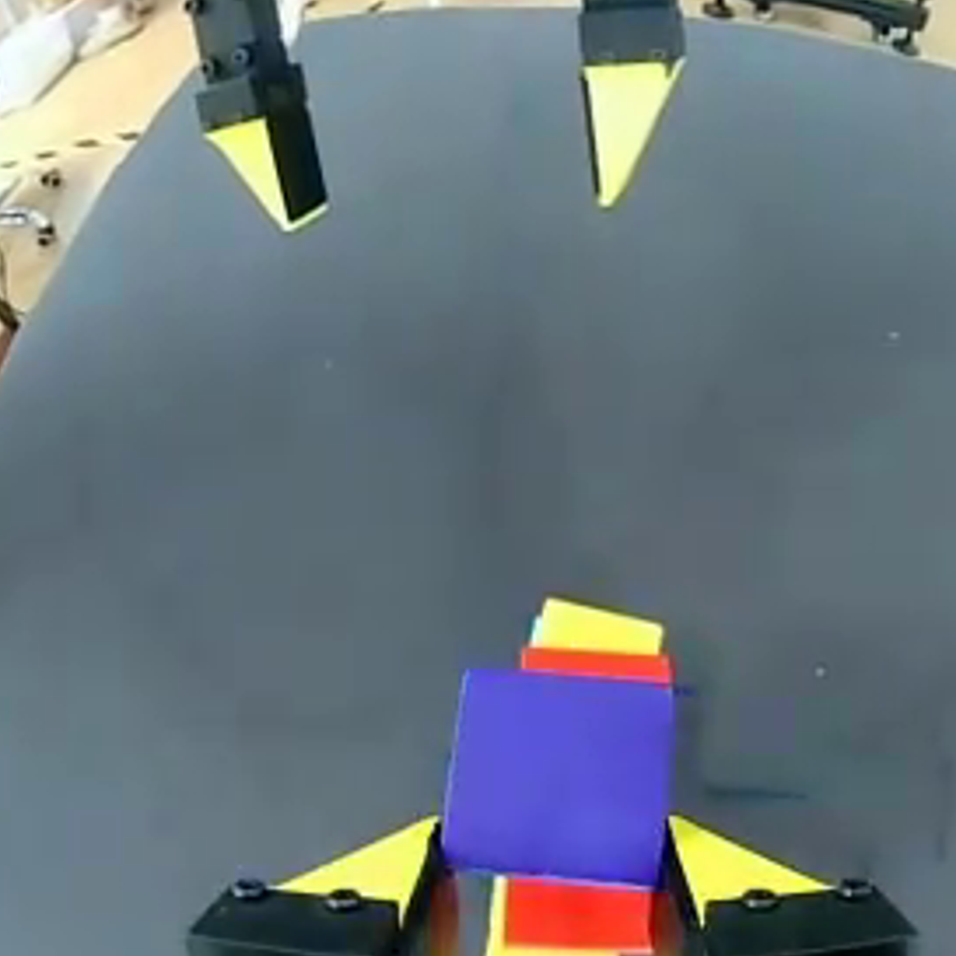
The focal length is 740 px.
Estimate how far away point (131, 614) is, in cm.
27.5
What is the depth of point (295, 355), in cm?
32.4
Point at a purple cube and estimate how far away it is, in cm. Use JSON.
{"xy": [562, 779], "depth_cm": 9.8}
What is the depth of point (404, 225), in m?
0.356
